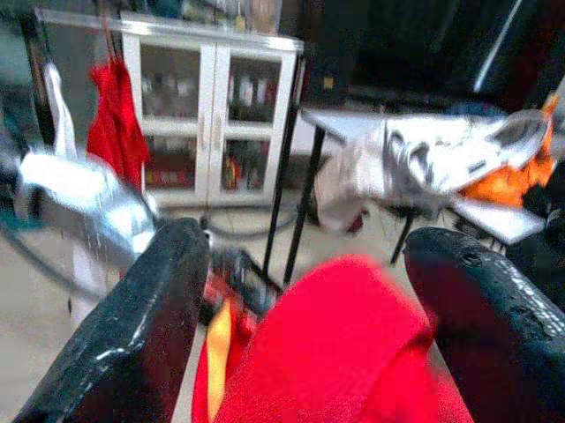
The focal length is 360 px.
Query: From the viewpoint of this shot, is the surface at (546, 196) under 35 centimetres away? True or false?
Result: False
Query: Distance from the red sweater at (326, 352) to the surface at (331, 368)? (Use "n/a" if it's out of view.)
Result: 0.5 centimetres
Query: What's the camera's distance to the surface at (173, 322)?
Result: 7.2 centimetres
